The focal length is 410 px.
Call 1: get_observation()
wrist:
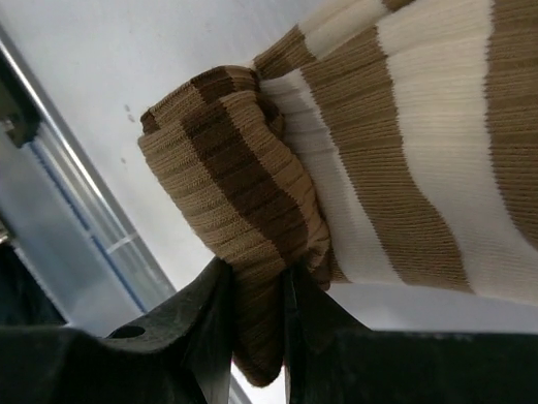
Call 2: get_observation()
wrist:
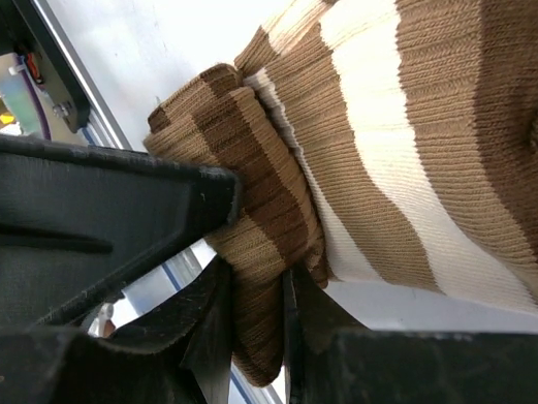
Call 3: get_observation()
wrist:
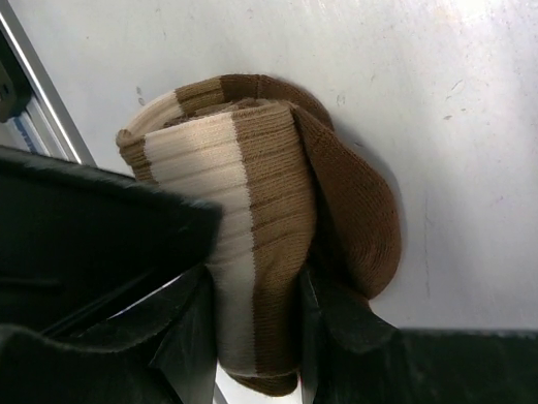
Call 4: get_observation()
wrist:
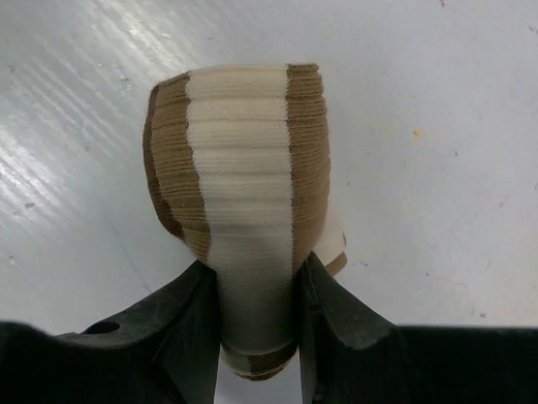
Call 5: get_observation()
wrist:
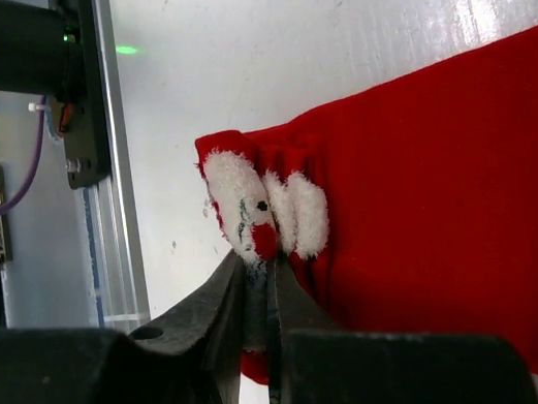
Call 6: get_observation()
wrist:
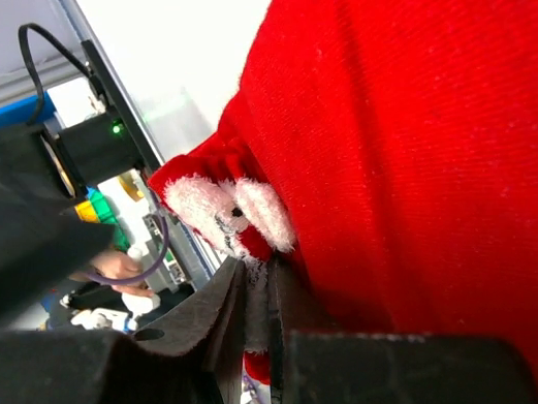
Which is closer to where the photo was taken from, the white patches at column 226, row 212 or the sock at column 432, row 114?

sock

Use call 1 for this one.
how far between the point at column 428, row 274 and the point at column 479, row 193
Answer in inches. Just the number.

1.3

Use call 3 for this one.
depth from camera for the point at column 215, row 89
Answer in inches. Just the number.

5.0

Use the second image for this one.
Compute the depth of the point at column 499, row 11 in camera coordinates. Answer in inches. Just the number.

2.4

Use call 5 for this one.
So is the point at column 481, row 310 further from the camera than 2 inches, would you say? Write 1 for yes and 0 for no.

1

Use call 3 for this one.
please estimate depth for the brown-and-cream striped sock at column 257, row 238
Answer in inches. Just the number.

4.3

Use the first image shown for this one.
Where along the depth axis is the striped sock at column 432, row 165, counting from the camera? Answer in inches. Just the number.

3.7

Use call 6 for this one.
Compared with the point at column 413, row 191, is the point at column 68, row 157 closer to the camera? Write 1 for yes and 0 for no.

0

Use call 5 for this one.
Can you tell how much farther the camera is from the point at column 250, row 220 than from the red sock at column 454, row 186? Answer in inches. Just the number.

1.0

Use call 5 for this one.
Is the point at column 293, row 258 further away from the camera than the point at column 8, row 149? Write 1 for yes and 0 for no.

0

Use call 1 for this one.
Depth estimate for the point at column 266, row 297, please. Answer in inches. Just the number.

4.8

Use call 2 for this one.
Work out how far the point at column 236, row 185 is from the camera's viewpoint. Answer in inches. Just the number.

4.1

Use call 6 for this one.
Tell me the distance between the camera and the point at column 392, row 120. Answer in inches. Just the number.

2.9

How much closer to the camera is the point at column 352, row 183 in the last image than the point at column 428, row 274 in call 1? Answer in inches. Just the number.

1.0

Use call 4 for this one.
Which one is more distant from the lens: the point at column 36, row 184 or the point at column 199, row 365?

point at column 36, row 184

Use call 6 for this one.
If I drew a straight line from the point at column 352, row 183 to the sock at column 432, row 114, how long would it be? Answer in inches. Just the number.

1.0

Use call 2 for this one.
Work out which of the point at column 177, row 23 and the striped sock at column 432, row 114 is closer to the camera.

striped sock at column 432, row 114

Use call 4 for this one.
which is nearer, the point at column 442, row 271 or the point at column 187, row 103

point at column 187, row 103

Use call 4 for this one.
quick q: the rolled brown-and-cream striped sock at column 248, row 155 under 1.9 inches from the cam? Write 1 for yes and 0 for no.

0

